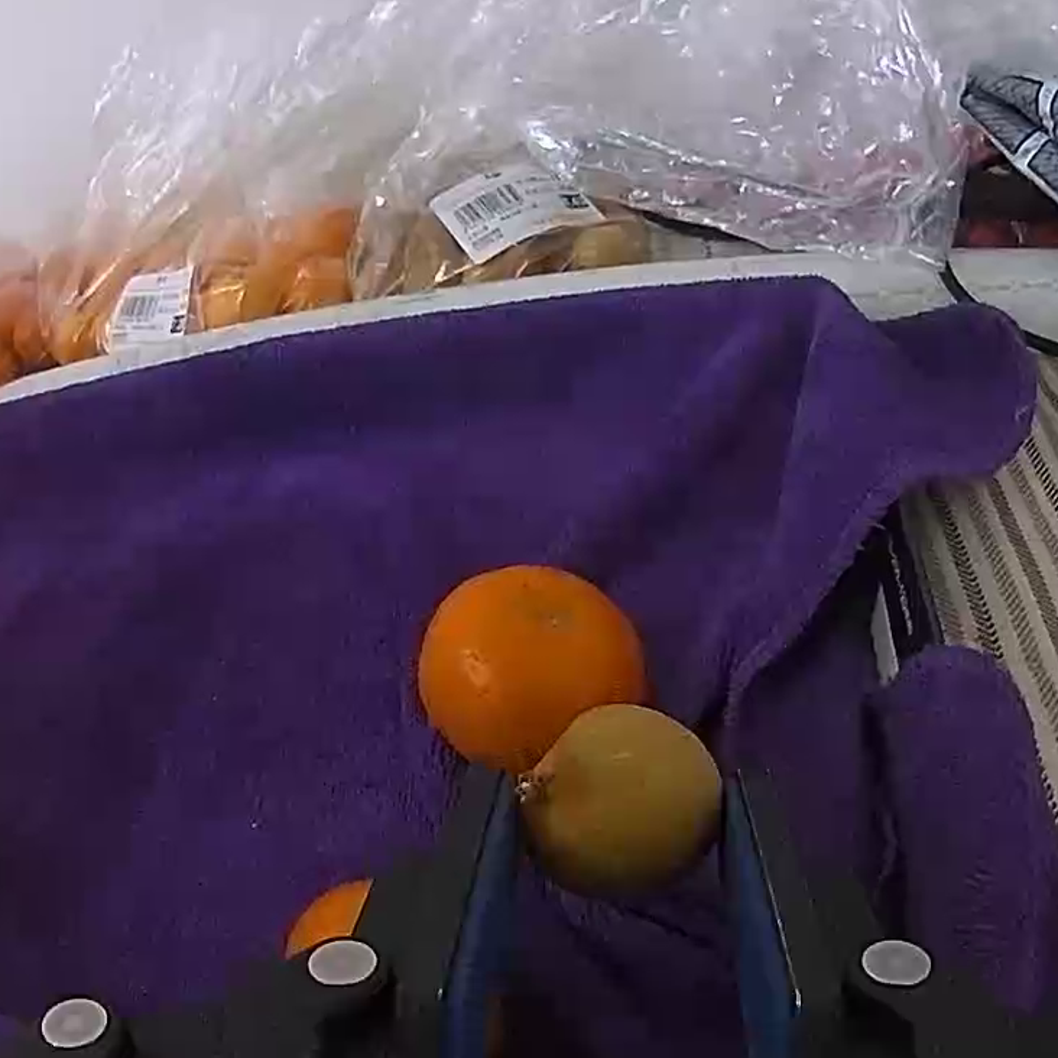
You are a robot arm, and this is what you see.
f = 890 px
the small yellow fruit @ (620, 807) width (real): 1 in.
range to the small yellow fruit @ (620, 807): 4 in.
